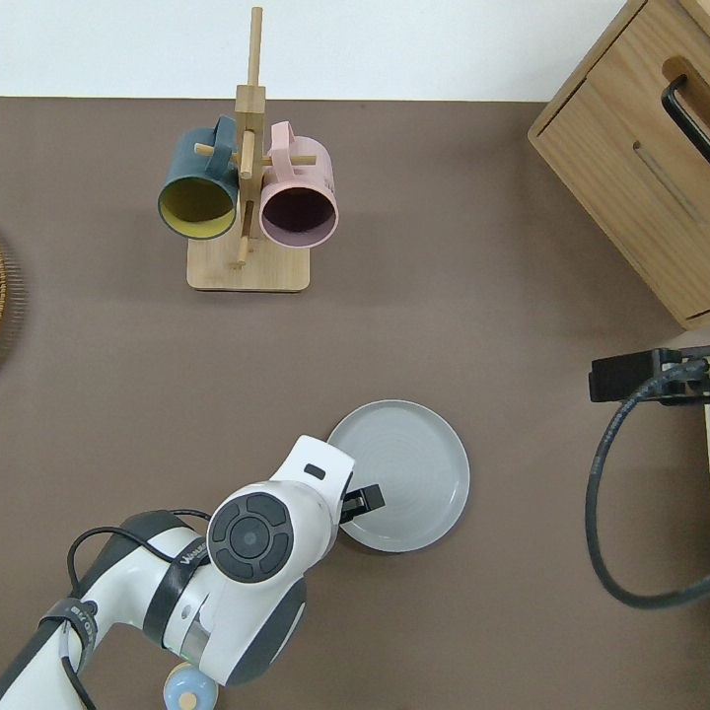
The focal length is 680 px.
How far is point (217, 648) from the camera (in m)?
0.558
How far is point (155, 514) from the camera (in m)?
0.627
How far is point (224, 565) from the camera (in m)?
0.534
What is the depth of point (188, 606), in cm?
57.1
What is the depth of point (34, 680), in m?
0.467
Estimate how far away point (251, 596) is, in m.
0.538
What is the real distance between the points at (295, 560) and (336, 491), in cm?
13.7
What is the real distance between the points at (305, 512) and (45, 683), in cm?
22.8
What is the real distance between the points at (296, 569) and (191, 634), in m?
0.104
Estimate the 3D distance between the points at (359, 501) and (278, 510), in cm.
23.8
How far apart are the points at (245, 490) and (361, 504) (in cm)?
23.8
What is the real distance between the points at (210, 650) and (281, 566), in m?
0.103
